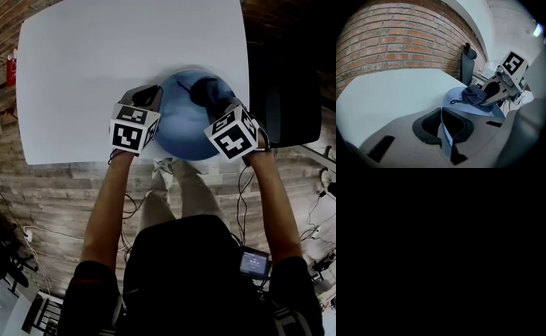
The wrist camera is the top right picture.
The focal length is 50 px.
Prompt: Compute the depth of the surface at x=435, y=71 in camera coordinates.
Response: Depth: 42.3 centimeters.

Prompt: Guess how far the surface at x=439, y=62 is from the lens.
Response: The depth is 50.0 centimeters.

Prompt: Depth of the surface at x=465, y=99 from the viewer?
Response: It's roughly 15.7 centimeters from the lens.

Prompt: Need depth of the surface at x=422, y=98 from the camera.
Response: Estimated at 16.6 centimeters.

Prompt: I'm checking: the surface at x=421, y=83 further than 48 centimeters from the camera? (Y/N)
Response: N

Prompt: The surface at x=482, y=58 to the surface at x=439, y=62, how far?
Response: About 175.3 centimeters apart.

